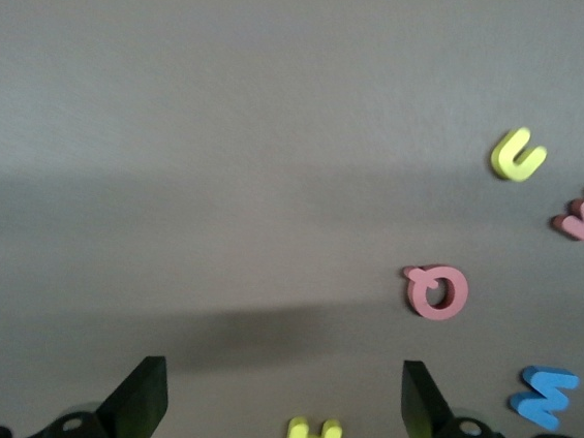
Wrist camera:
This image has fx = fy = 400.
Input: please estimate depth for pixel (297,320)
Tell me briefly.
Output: Around 0.224 m.
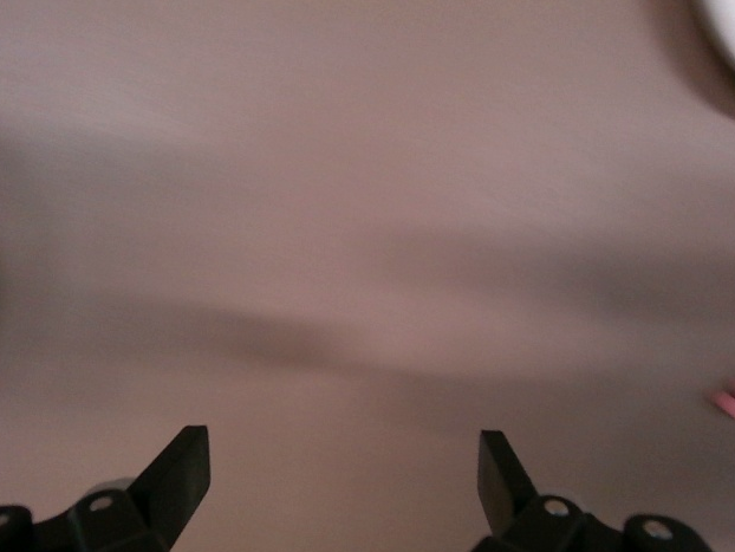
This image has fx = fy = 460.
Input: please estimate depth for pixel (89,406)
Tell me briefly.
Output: Around 0.252 m.
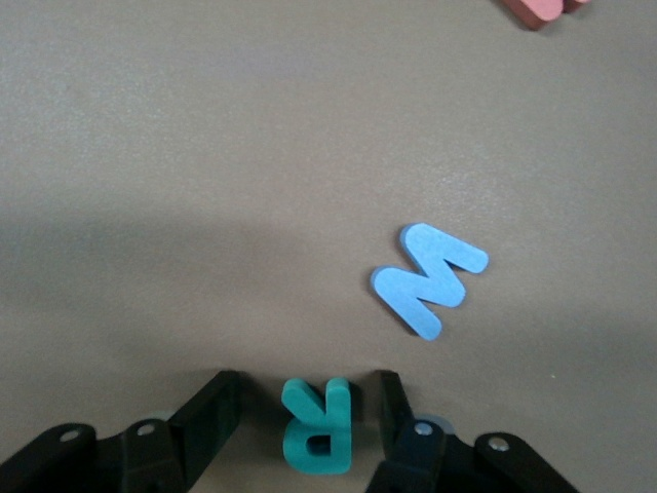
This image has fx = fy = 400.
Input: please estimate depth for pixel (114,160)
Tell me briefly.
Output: Around 0.140 m.
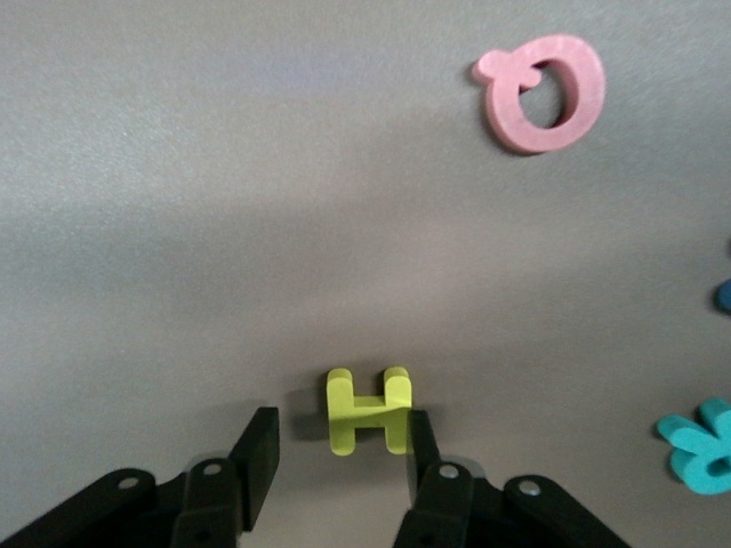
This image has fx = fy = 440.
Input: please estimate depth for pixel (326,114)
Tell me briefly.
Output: Around 0.135 m.
